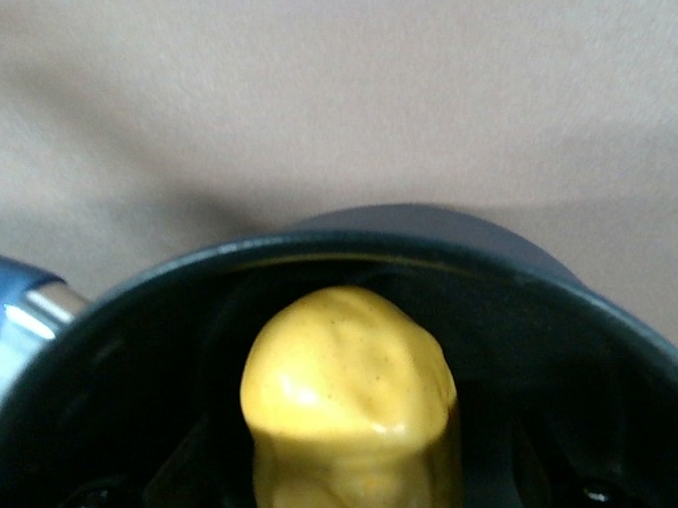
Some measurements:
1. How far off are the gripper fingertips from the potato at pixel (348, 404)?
About 44 millimeters from the potato at pixel (348, 404).
